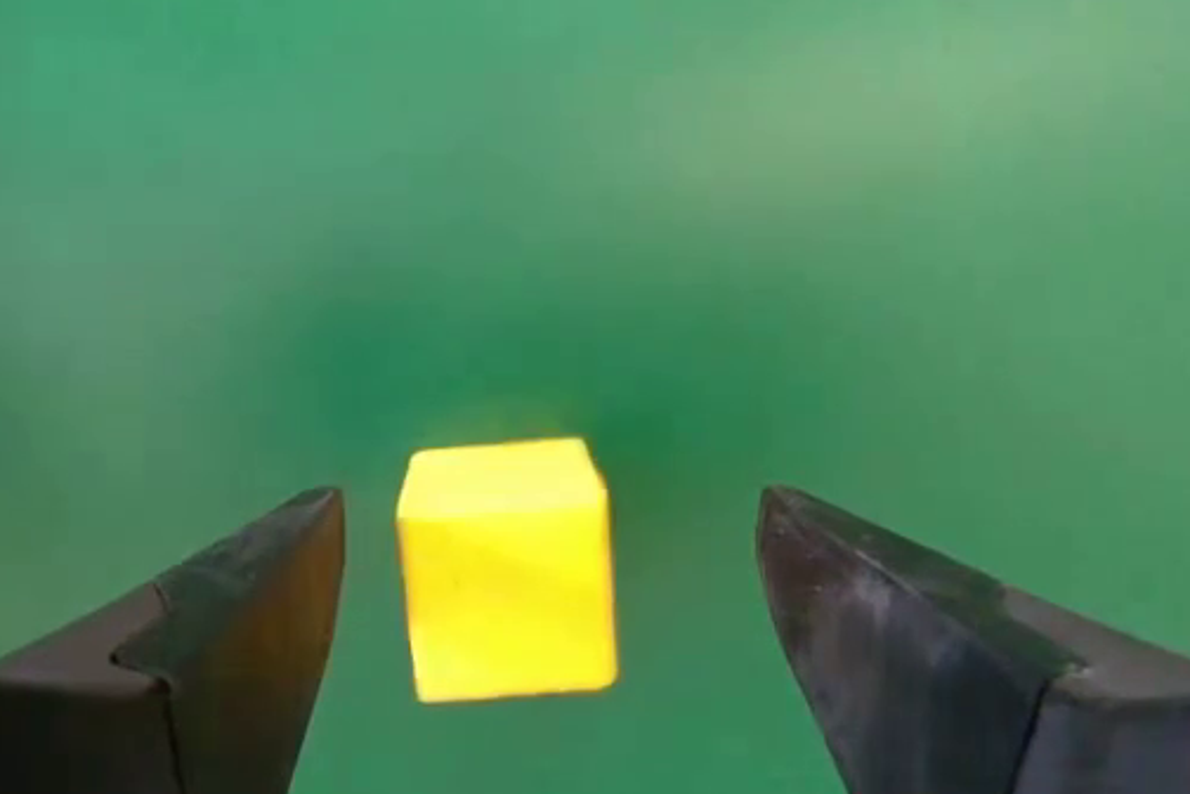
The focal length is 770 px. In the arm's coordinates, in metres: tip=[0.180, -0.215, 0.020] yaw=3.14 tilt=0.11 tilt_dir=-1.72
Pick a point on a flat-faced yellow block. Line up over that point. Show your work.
Flat-faced yellow block: at (501, 518)
Spot straight below the gripper: (559, 523)
Gap right in the picture ≈ -0.009 m
Gap up in the picture ≈ 0.000 m
Picture right, in the arm's axes = (cos(yaw), sin(yaw)) = (cos(3.14), sin(3.14)) = (-1.000, 0.002)
Picture up, in the arm's axes = (-sin(yaw), cos(yaw)) = (-0.002, -1.000)
Move = gap right · picture right + gap up · picture up = -0.009 · (-1.000, 0.002) + 0.000 · (-0.002, -1.000) = (0.009, 0.000) m
New position = tip + move = (0.180, -0.215) + (0.009, 0.000) = (0.189, -0.215) m
Distance to move = √(0.009² + 0.000²) = 0.009 m
Already lined up (within 0.02 m)? 0.009 < 0.02, so yes
